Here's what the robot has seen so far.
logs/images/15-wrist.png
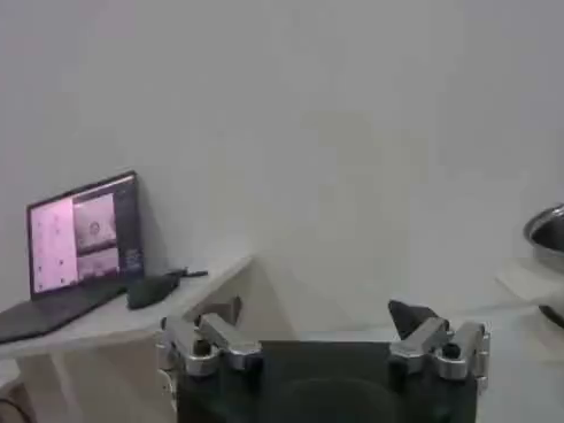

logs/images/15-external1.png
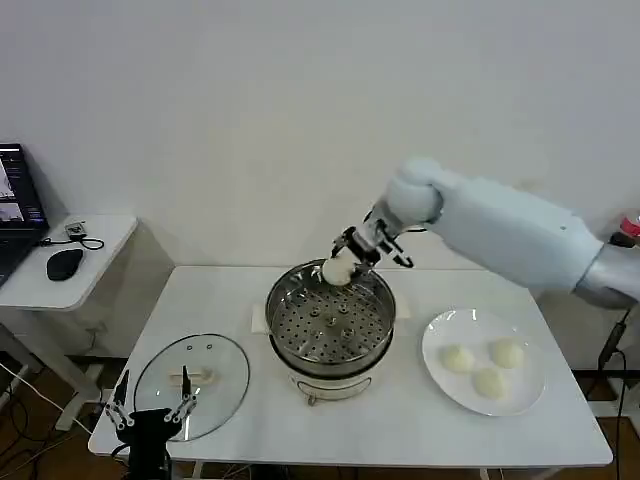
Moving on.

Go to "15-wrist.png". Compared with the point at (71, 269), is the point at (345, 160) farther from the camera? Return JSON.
{"result": false}
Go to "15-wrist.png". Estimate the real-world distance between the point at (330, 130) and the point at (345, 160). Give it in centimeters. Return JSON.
{"result_cm": 6.6}
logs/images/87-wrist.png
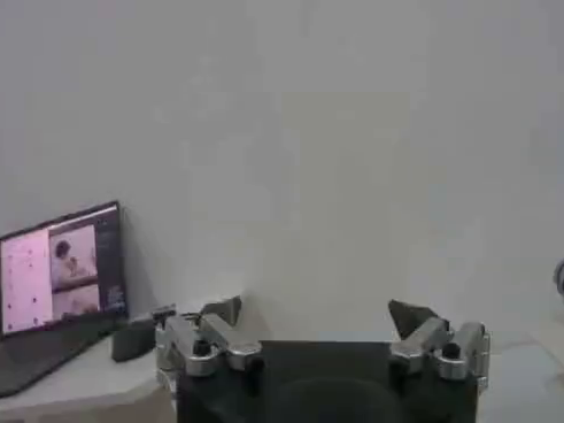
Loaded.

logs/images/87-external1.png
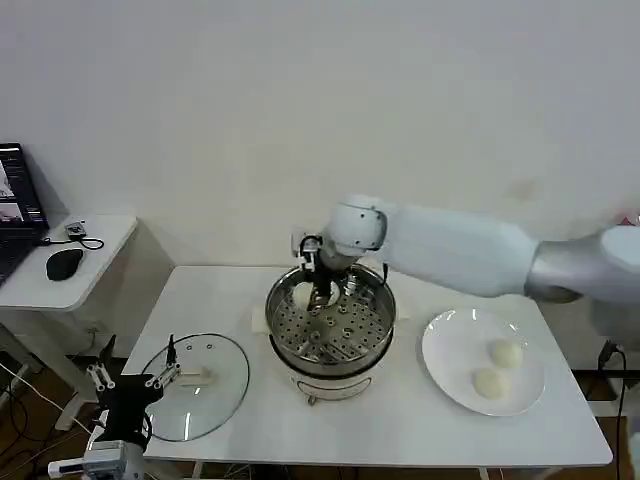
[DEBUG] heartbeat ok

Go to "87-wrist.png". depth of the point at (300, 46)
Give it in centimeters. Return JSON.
{"result_cm": 70.7}
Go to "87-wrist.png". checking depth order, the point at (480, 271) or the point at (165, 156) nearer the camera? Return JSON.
{"result": "point at (480, 271)"}
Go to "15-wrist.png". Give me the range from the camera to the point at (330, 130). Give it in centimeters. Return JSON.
{"result_cm": 74.7}
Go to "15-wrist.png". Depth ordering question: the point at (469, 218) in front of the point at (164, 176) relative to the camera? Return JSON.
{"result": true}
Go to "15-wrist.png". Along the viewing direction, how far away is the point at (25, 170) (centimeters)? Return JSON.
{"result_cm": 105.0}
